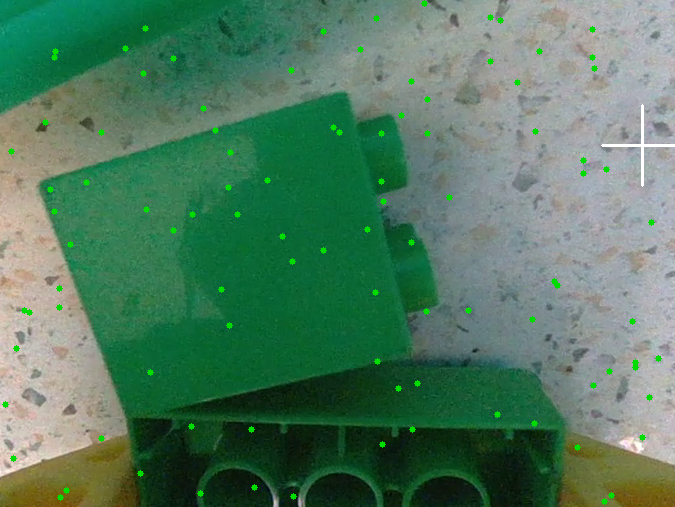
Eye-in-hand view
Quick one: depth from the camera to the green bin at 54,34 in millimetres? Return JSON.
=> {"answer_mm": 53}
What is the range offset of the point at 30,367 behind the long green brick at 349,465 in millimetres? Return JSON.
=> {"answer_mm": 25}
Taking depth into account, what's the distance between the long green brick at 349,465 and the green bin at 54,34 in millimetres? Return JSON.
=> {"answer_mm": 67}
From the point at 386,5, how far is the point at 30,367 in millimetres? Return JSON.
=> {"answer_mm": 95}
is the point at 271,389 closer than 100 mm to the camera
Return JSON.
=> {"answer": true}
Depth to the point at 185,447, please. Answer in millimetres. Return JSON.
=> {"answer_mm": 86}
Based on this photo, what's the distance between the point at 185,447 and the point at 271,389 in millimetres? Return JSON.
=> {"answer_mm": 21}
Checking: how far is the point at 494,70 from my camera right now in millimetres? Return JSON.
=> {"answer_mm": 83}
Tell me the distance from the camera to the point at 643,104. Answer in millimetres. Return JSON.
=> {"answer_mm": 83}
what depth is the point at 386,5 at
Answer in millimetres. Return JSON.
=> {"answer_mm": 83}
